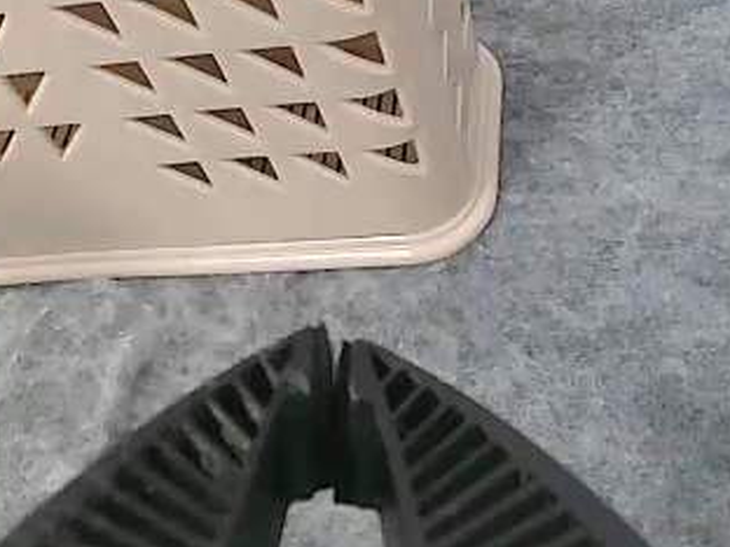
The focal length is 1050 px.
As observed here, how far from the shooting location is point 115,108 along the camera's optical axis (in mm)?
214

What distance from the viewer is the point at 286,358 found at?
4.97 inches

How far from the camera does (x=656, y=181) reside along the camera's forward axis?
0.235 metres

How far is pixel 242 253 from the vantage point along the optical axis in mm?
250

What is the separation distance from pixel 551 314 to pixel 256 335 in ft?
0.216

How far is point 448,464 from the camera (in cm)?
10.7

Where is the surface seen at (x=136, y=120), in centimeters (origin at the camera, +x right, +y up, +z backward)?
(-4.7, 3.2, -21.8)

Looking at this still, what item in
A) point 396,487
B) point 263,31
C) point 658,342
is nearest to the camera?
point 396,487

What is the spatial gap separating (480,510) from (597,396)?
117 mm

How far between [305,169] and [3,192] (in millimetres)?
74

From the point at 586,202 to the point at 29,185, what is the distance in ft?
0.413

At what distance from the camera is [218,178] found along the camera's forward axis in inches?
9.07

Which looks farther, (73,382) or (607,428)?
(73,382)

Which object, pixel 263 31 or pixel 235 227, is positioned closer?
pixel 263 31

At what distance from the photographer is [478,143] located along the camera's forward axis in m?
0.247

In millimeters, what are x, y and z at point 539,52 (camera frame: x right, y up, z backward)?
(45, 57, -265)

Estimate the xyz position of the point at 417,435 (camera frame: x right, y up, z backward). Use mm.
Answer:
(5, -17, -111)

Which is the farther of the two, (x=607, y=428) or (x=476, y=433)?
(x=607, y=428)

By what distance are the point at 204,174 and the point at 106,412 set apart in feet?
0.186

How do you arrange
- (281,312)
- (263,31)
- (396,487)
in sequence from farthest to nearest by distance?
(281,312) → (263,31) → (396,487)

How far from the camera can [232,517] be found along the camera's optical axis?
0.099 m

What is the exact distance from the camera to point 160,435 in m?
0.109

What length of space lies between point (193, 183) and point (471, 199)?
0.206ft
